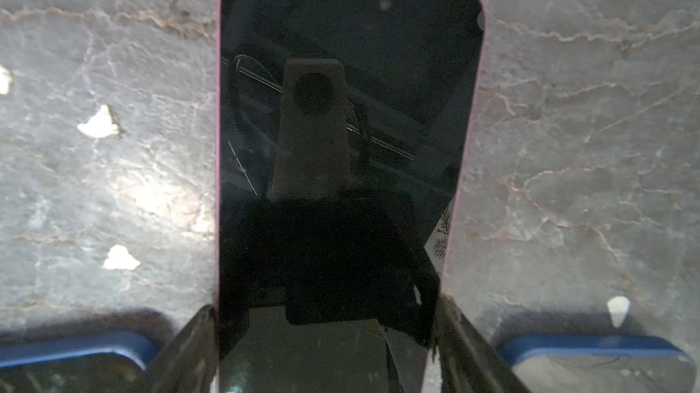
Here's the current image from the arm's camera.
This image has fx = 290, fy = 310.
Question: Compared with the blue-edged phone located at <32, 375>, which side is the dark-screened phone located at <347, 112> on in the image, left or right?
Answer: Right

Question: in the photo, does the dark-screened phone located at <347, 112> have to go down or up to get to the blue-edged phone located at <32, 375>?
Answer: Down

